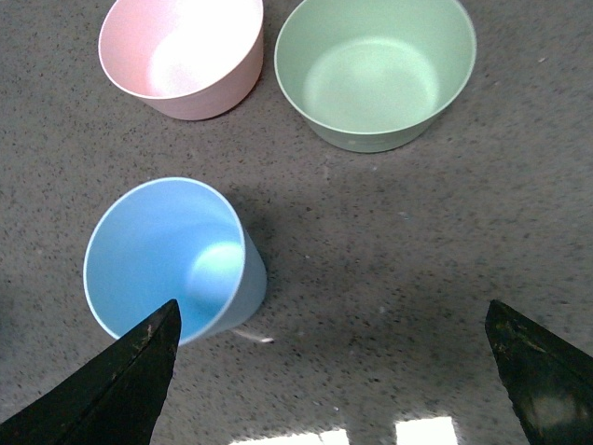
Question: Depth of pixel (284,43) from the viewer, in cm?
Answer: 24.1 centimetres

Question: More than 50 centimetres between the camera and pixel (96,169)?
Answer: no

Question: Where along the depth axis is pixel (71,368), counting from the camera, in cm?
Answer: 23.9 centimetres

Question: I want to know how far pixel (507,231) is from the camera. Use cm.
Answer: 22.1 centimetres

Question: depth of pixel (456,371)
Use cm.
Answer: 20.2 centimetres

Question: Find out if pixel (181,76) is farther than 73 centimetres from the camera
Answer: no

Question: Compute the depth of pixel (524,105) in camera coordinates. Use cm.
Answer: 24.4 centimetres

